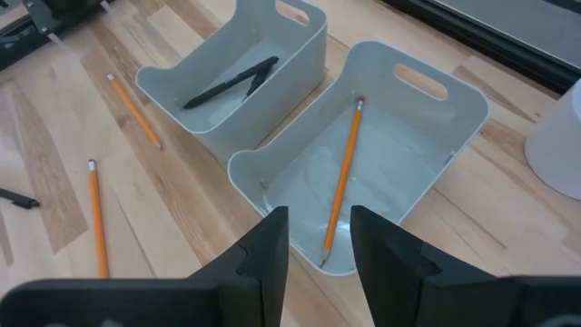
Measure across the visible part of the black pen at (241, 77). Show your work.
Physical span ≈ 13.8 cm
Opposite edges: (184, 106), (278, 59)
Span in the image = √((278 − 184)² + (106 − 59)²) = 105 px
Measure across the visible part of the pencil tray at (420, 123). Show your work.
Physical span ≈ 14.2 cm
Opposite edges: (315, 100), (418, 200)
Span in the image = √((418 − 315)² + (200 − 100)²) = 144 px
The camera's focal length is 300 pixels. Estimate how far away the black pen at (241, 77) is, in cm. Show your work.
Depth = focal length × physical span ÷ span in the image = 300 × 13.8 ÷ 105 = 39.4 cm
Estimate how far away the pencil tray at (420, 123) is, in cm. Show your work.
Depth = focal length × physical span ÷ span in the image = 300 × 14.2 ÷ 144 = 29.6 cm
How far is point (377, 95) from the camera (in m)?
0.33
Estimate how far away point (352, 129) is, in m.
0.33
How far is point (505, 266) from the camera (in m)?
0.25
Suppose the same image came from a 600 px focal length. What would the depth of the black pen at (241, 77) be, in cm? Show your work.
Depth = focal length × physical span ÷ span in the image = 600 × 13.8 ÷ 105 = 78.9 cm
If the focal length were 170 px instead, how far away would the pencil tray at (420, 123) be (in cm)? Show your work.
Depth = focal length × physical span ÷ span in the image = 170 × 14.2 ÷ 144 = 16.8 cm
